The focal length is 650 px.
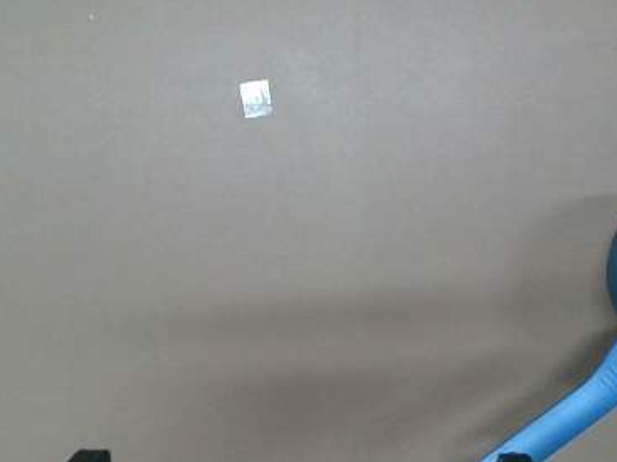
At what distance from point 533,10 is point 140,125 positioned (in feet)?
1.173

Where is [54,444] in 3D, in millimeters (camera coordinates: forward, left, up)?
(611, 231, -195)

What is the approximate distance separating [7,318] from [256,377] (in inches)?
9.06

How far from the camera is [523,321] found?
1.889 feet

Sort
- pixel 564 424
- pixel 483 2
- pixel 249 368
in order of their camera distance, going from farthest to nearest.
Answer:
pixel 249 368, pixel 483 2, pixel 564 424

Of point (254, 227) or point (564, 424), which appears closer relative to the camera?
point (564, 424)

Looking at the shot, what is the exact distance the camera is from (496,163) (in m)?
0.564

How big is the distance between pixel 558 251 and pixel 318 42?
0.921 ft

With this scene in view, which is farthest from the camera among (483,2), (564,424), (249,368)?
(249,368)

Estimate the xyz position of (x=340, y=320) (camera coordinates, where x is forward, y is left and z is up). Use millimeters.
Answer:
(585, -29, -79)

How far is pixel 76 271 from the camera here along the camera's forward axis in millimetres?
595

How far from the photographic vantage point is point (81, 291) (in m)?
0.596

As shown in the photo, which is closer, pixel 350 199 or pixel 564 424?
pixel 564 424

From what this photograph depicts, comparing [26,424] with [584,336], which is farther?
[26,424]

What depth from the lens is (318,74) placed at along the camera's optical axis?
0.566 metres

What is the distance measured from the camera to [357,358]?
587mm

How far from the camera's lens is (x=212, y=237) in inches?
23.01

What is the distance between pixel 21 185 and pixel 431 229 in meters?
0.365

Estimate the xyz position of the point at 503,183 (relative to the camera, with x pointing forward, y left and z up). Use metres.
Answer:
(0.566, -0.172, 0.042)

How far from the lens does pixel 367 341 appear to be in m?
0.585

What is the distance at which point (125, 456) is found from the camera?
60.8cm

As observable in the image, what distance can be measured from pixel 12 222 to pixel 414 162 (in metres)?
0.361

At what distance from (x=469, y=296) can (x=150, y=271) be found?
286 millimetres
